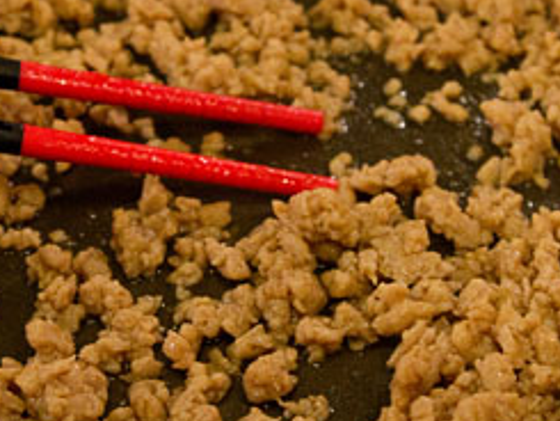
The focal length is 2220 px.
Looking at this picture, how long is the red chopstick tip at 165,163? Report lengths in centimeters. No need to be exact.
6 cm
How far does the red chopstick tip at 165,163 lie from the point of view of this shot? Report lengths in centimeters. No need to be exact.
39 cm
